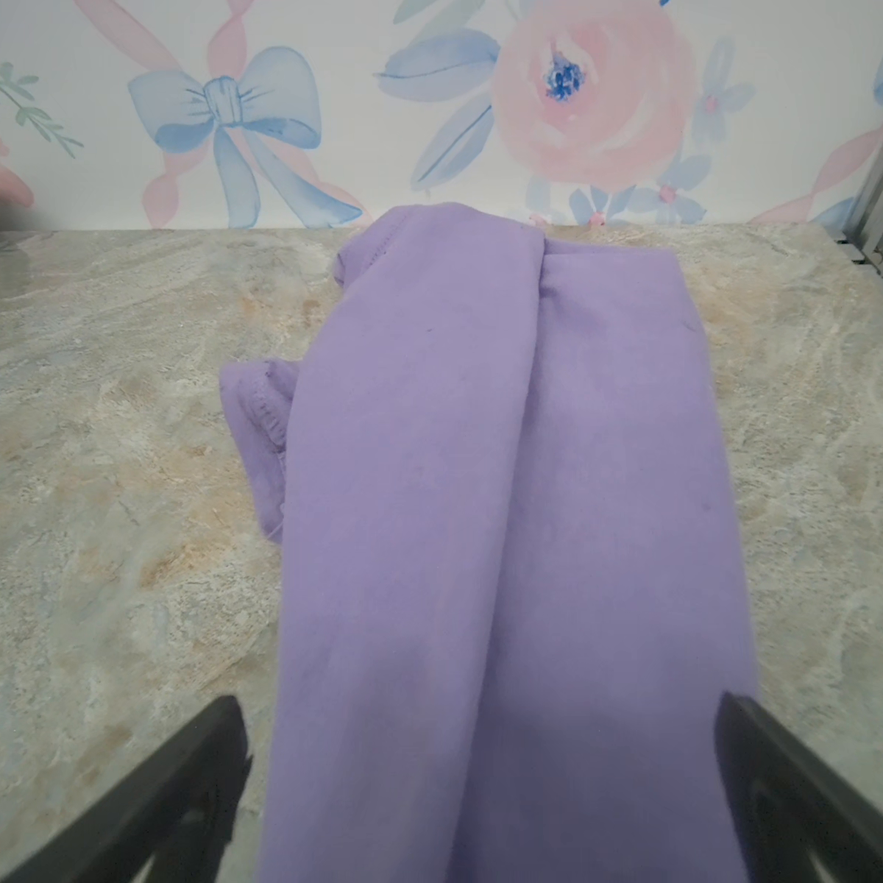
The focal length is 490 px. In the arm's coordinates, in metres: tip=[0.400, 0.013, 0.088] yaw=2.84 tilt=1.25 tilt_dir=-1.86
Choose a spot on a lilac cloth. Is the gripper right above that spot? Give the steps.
Lilac cloth: at (551, 357)
Going straight down, the gripper lands at: (484, 809)
Offset right in the picture ≈ 0.030 m
Offset up in the picture ≈ 0.139 m
Picture right, in the arm's axes = (cos(yaw), sin(yaw)) = (cos(2.84), sin(2.84)) = (-0.955, 0.297)
Picture up, in the arm's axes = (-sin(yaw), cos(yaw)) = (-0.297, -0.955)
Move = offset right × picture right + offset up × picture up = 0.030 × (-0.955, 0.297) + 0.139 × (-0.297, -0.955) = (-0.070, -0.124) m
Target = tip + move = (0.400, 0.013) + (-0.070, -0.124) = (0.330, -0.111) m
Distance to move = √((-0.070)² + (-0.124)²) = 0.142 m
Lined up (within 0.02 m)? 0.142 ≥ 0.02, so no
